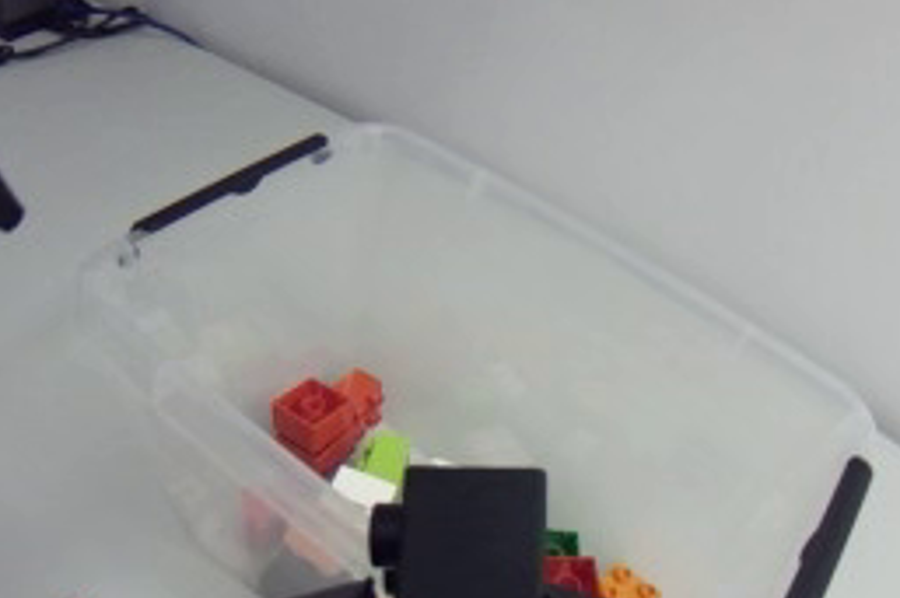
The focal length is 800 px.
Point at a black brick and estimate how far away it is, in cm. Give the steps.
Pixel: (467, 550)
Edge pixels: (383, 585), (544, 585)
Apparent size = 544 - 383 = 161 px
True size ≈ 2.0 cm
Depth = focal length × true size / apparent size = 800 × 2.0 / 161 = 9.9 cm
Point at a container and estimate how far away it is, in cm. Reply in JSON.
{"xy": [530, 236], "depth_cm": 35.8}
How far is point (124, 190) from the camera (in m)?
0.602
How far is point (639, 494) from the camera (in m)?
0.389
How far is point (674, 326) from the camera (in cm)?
33.4
